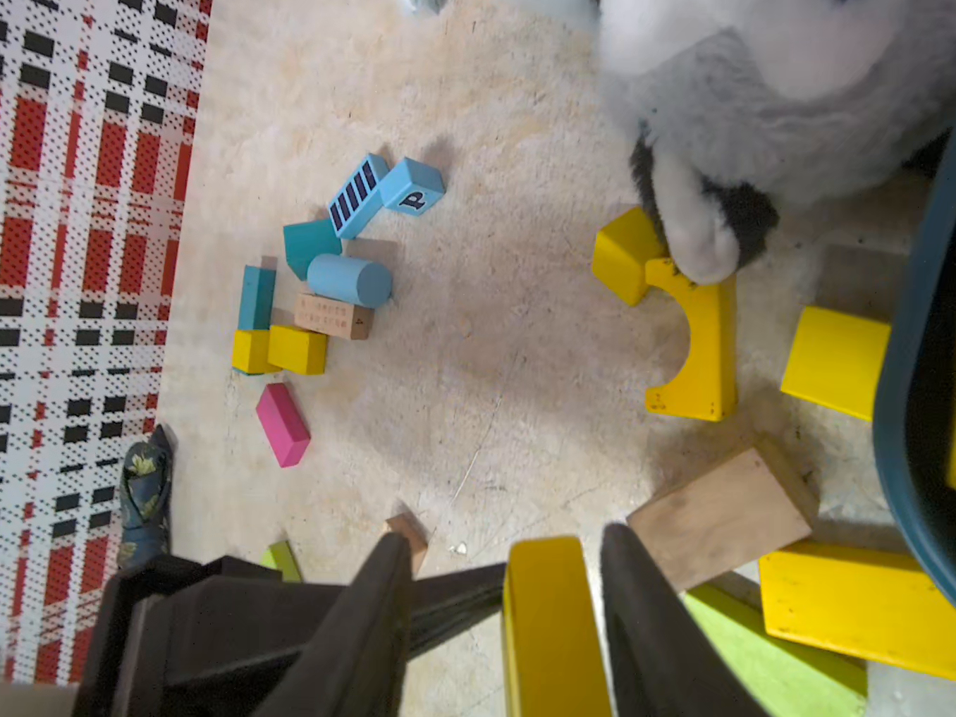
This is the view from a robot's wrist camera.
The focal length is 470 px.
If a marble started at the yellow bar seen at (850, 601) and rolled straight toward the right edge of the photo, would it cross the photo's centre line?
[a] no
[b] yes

a

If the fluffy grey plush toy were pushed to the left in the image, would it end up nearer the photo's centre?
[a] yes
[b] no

a

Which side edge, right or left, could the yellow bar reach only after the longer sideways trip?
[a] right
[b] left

b

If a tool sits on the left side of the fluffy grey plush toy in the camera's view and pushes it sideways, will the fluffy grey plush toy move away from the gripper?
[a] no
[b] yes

b

